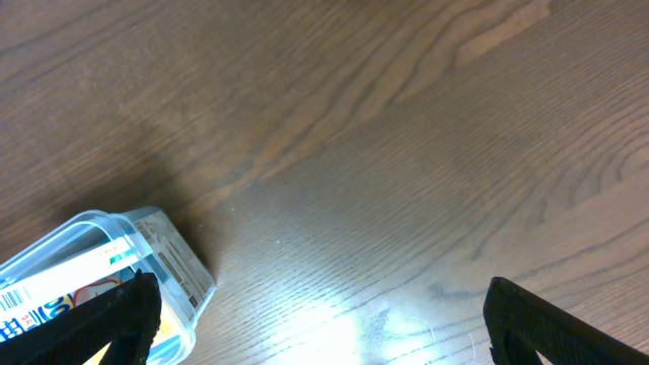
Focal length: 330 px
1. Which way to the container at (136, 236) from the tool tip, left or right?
left
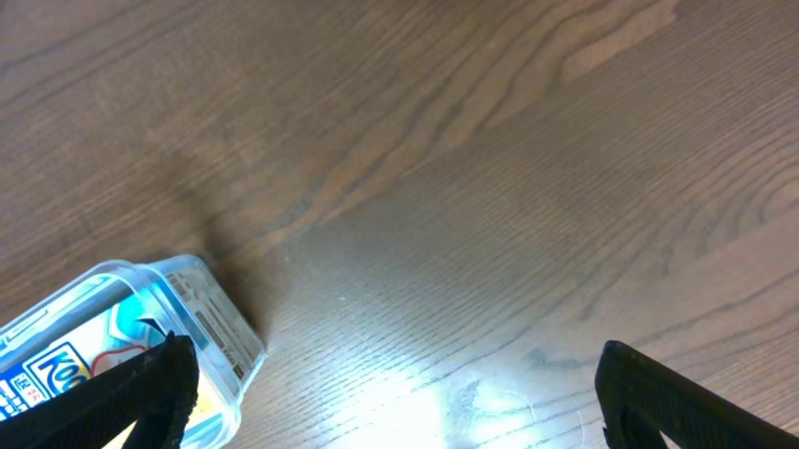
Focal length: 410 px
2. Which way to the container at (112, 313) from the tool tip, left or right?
left
